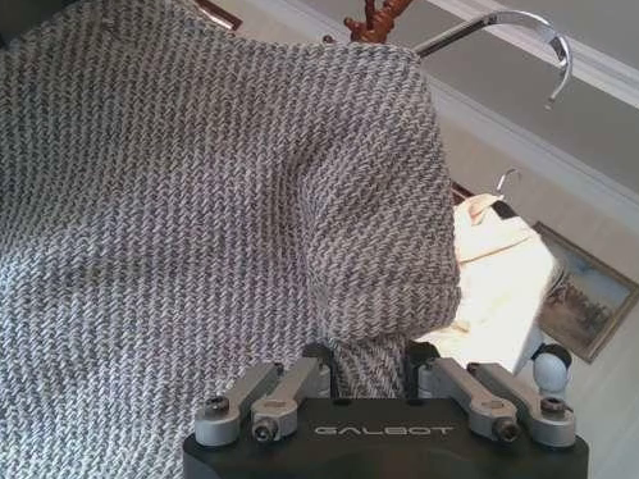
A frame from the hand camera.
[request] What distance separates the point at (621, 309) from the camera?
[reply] 3.19 meters.
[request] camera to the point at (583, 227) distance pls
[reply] 3.38 meters.
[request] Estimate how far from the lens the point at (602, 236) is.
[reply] 3.33 meters.
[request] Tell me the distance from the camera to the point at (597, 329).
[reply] 3.20 meters.
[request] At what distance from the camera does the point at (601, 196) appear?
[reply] 3.39 meters.
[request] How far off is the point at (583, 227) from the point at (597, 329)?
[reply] 0.70 meters.
